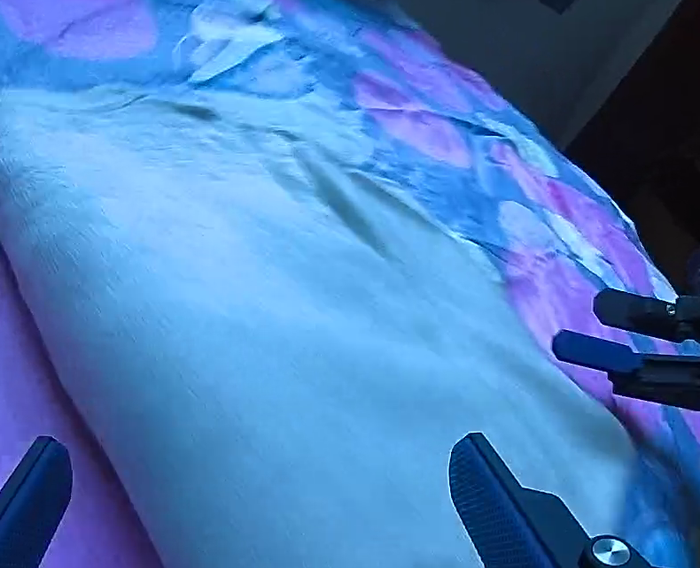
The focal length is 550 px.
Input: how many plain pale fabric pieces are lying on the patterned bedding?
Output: just one
Input: Compute the depth difference, pixel [32, 126] minus the spot at [258, 326]. Measure in mm. No need to be exact. Tell me briefly.
Output: 23 millimetres more distance.
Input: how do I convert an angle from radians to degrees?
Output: Multiply the radians by 180 and divide by pi.
Input: distance camera pixel [498, 66]
Measure in mm. No need to be exact. Answer in a sentence.
Output: It's roughly 1310 millimetres from the lens.
Input: distance pixel [498, 66] and the spot at [258, 326]
Measure in mm. No need to be exact. Tell me briefly.
Output: 1361 millimetres
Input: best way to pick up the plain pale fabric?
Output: pinch a raised fold, lift slowly
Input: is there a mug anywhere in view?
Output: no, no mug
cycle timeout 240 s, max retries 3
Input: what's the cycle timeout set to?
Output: The cycle timeout is 240 s.
